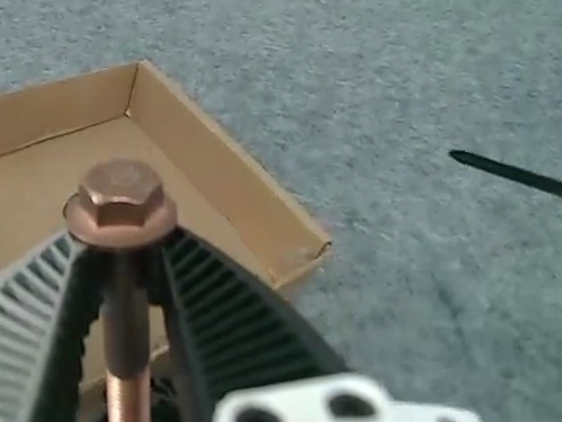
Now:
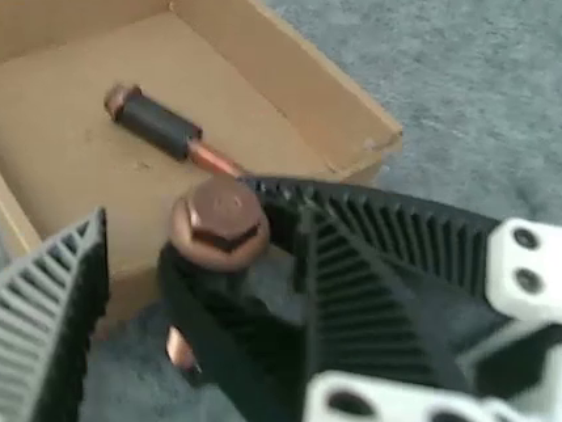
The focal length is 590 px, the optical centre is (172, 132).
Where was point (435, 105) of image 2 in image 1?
[364, 208]
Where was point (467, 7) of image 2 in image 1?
[393, 114]
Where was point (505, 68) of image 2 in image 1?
[426, 173]
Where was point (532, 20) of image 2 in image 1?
[451, 127]
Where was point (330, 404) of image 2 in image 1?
on the gripper
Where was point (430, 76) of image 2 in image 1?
[360, 181]
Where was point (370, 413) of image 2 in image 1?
on the gripper
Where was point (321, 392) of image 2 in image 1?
on the gripper
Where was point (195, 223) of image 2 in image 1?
moved
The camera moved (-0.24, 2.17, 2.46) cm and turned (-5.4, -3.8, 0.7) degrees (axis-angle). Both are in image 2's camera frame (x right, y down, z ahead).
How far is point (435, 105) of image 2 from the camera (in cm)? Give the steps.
Match in image 1: (364, 208)
Lens distortion: small
Without the rotation = (364, 208) rotated by (5.4, 3.8, -0.7) degrees = (407, 150)
Parallax in y = 150 − 105 = 45 px
Pixels from centre = 150 − 132 = 18 px
Depth = (focal length × move down − pixels from centre × move ahead) ÷ parallax = (590 × 2.17 − 18 × 2.46) ÷ 45 = (1280.3 − 44.28) ÷ 45 = 1236.02 ÷ 45 = 27.5 cm
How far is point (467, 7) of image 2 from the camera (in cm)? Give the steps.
Match in image 1: (393, 114)
Lens distortion: small
Without the rotation = (393, 114) rotated by (5.4, 3.8, -0.7) degrees = (440, 54)
Parallax in y = 54 − 7 = 47 px
Pixels from centre = 54 − 132 = -78 px
Depth = (focal length × move down − pixels from centre × move ahead) ÷ parallax = (590 × 2.17 − (-78) × 2.46) ÷ 47 = (1280.3 − (-191.88)) ÷ 47 = 1472.18 ÷ 47 = 31.3 cm
